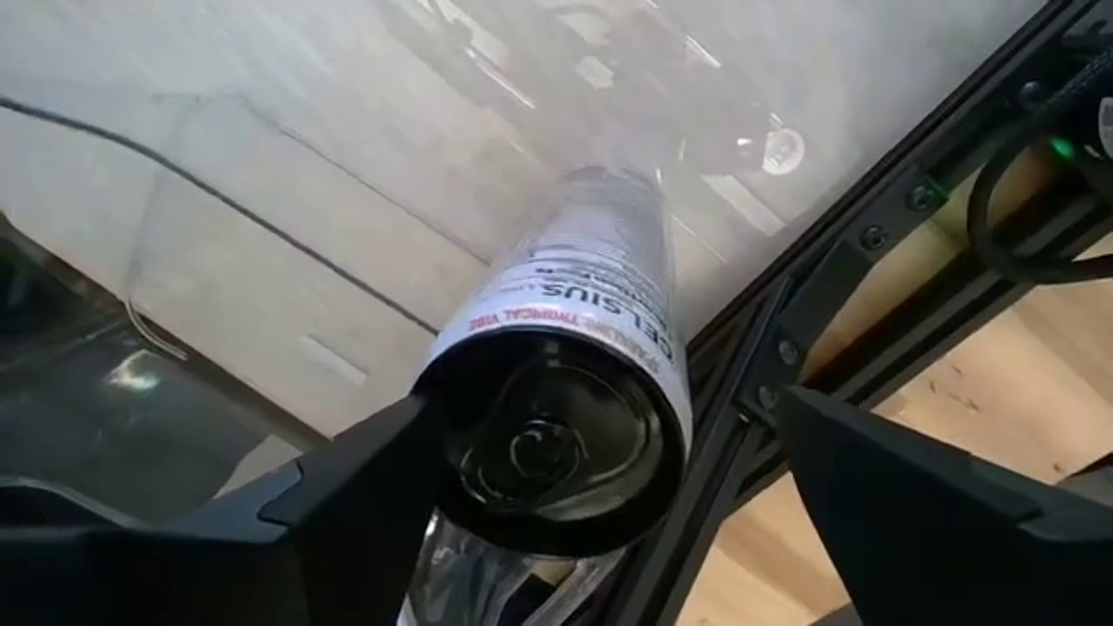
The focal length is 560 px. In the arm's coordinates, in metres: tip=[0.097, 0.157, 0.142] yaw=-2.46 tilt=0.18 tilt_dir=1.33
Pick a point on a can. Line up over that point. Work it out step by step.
Can: pixel (553, 372)
Spot straight below the gripper: (622, 409)
Offset right in the picture ≈ -0.014 m
Offset up in the picture ≈ 0.009 m
Picture right, in the arm's axes = (cos(yaw), sin(yaw)) = (cos(-2.46), sin(-2.46)) = (-0.777, -0.630)
Picture up, in the arm's axes = (-sin(yaw), cos(yaw)) = (0.630, -0.777)
Move = offset right × picture right + offset up × picture up = -0.014 × (-0.777, -0.630) + 0.009 × (0.630, -0.777) = (0.017, 0.002) m
Target = tip + move = (0.097, 0.157) + (0.017, 0.002) = (0.114, 0.159) m
Distance to move = √(0.017² + 0.002²) = 0.017 m
Lined up already (within 0.02 m)? 0.017 < 0.02, so yes
